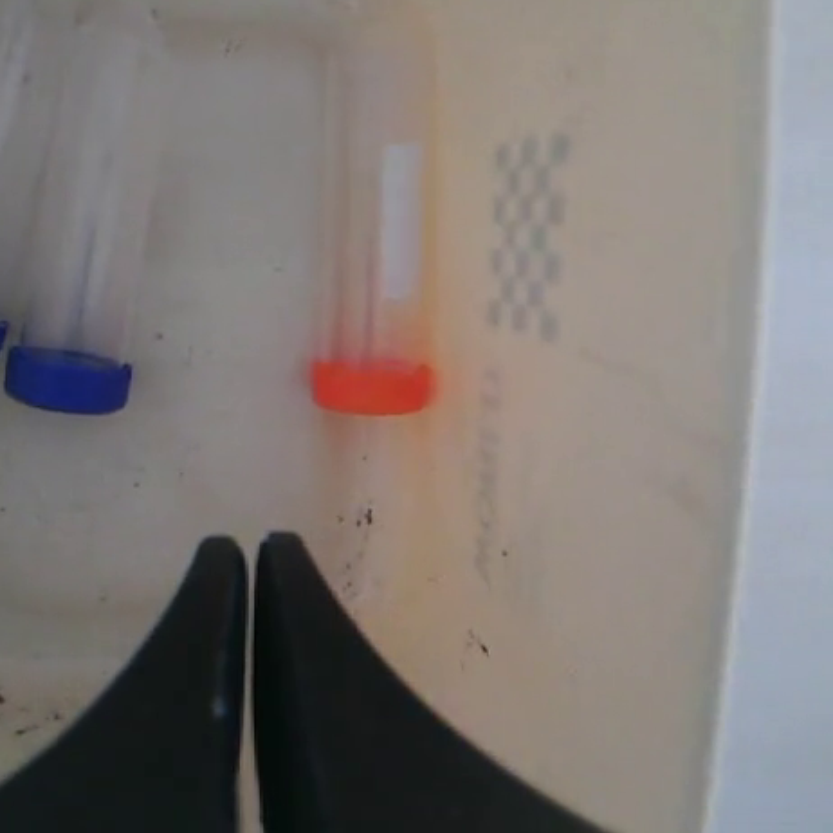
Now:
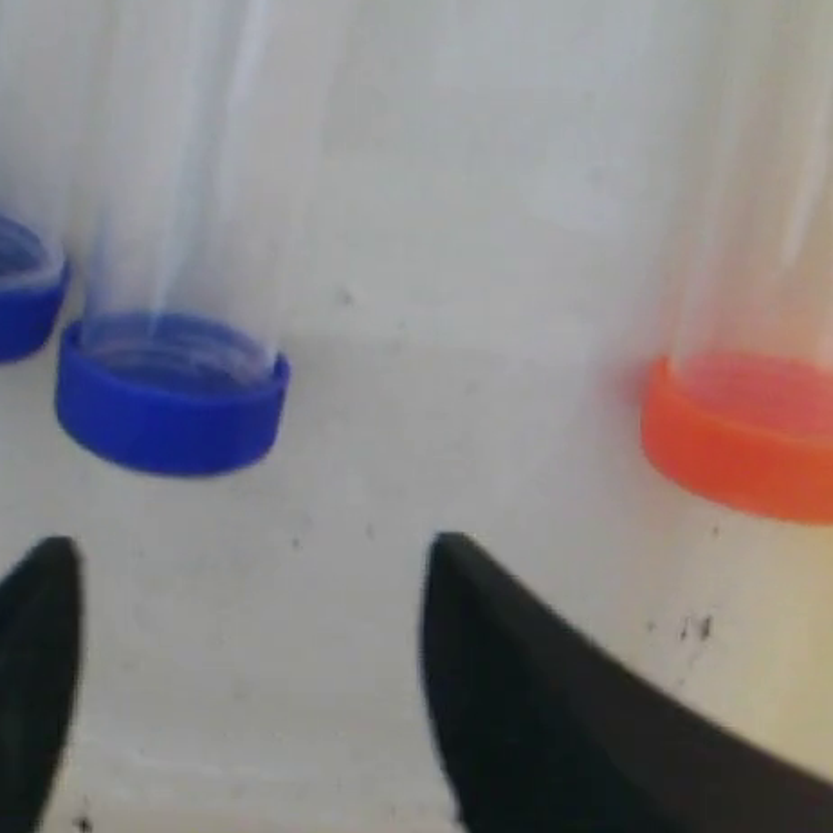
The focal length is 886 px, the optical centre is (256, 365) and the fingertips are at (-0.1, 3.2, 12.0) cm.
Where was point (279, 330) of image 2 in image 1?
[126, 349]
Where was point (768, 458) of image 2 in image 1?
[370, 385]
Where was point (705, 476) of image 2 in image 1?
[344, 400]
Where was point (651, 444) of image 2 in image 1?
[317, 394]
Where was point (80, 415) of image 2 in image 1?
[22, 381]
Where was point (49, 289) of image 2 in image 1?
out of view
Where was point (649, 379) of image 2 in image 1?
[312, 368]
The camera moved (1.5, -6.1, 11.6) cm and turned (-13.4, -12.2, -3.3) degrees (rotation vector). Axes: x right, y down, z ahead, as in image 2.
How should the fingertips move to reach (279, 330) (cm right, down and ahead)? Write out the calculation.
In image 1: (126, 349)
Lens distortion: small
Corrected for the turn = (126, 349) rotated by (13.4, 12.2, 3.3) degrees = (323, 135)
Shift in y = 135 - 330 = -195 px
Pixels from centre = 135 - 365 = -230 px
Depth = (focal length · move down - pixels from centre · move ahead) / shift = (886 · (-6.1) - (-230) · 11.6) / (-195) = (-5404.6 - (-2668)) / (-195) = -2736.6 / (-195) = 14.0 cm
Right of the camera = (x - centre x) · depth / focal length = (279 - 256) · 14.0 / 886 = 0.4 cm
Down from the camera = (y - centre y) · depth / focal length = (330 - 365) · 14.0 / 886 = -0.6 cm
From the fingertips = (right, down, depth) - fingertips = (0.4, -0.6, 14.0) - (-0.1, 3.2, 12.0) = (0.5, -3.8, 2.0) cm
If I closed now, would that point be between the fingertips? no
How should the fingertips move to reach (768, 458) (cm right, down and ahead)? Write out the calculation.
In image 1: (370, 385)
Lens distortion: small
Corrected for the turn = (370, 385) rotated by (13.4, 12.2, 3.3) degrees = (581, 183)
Shift in y = 183 - 458 = -275 px
Pixels from centre = 183 - 365 = -182 px
Depth = (focal length · move down - pixels from centre · move ahead) / shift = (886 · (-6.1) - (-182) · 11.6) / (-275) = (-5404.6 - (-2111.2)) / (-275) = -3293.4 / (-275) = 12.0 cm
Right of the camera = (x - centre x) · depth / focal length = (768 - 256) · 12.0 / 886 = 6.9 cm
Down from the camera = (y - centre y) · depth / focal length = (458 - 365) · 12.0 / 886 = 1.3 cm
From the fingertips = (right, down, depth) - fingertips = (6.9, 1.3, 12.0) - (-0.1, 3.2, 12.0) = (7.0, -1.9, 0.0) cm
If I closed now, would that point be between the fingertips? no
